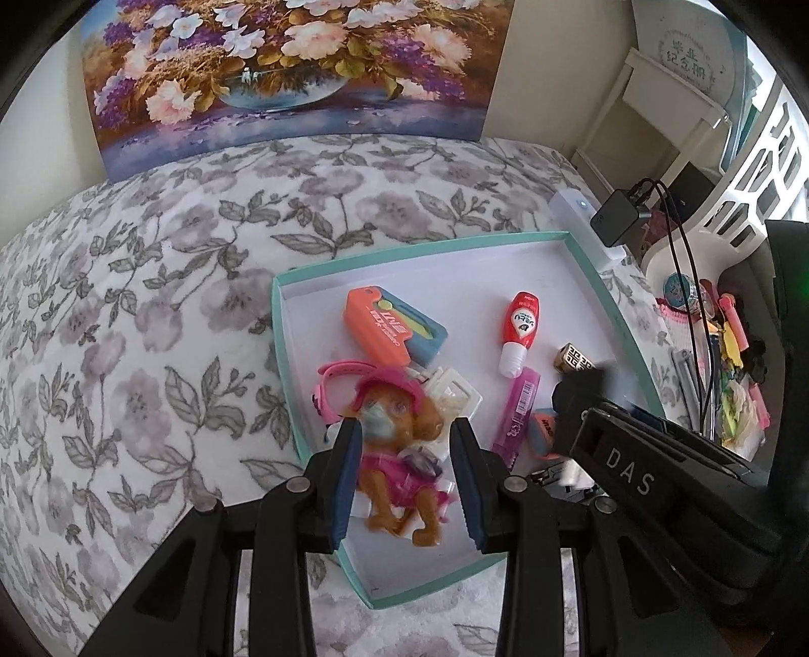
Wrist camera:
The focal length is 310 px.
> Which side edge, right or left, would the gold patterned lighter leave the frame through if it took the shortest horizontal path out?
right
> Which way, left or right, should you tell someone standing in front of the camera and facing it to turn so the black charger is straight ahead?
left
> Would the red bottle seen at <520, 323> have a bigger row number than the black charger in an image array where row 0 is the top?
yes
